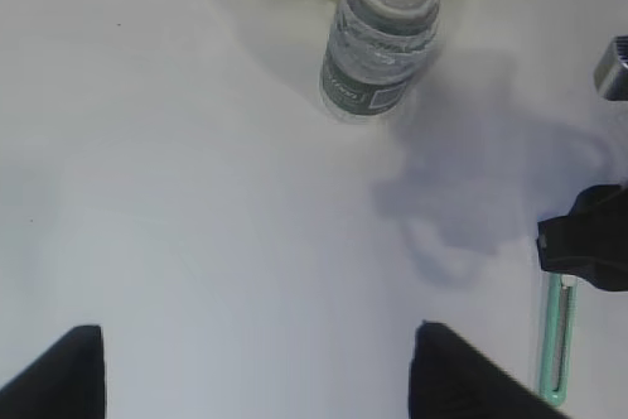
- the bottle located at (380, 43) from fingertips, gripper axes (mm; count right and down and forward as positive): [69, -34, 249]
